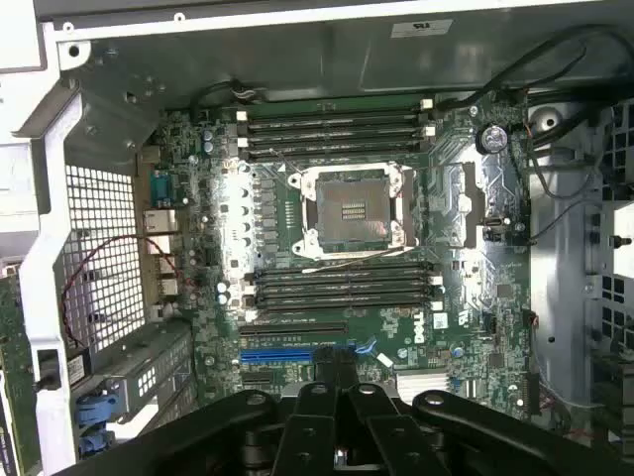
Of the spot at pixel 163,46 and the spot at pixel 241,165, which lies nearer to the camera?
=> the spot at pixel 163,46
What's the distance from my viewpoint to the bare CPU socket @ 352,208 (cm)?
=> ~31.6 cm
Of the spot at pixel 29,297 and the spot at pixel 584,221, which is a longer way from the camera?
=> the spot at pixel 584,221
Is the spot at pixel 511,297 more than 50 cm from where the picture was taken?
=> nope
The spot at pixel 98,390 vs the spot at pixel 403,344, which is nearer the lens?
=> the spot at pixel 98,390
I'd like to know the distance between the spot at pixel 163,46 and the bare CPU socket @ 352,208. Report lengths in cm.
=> ~17.4 cm
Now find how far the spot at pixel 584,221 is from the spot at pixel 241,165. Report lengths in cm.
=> ~29.0 cm
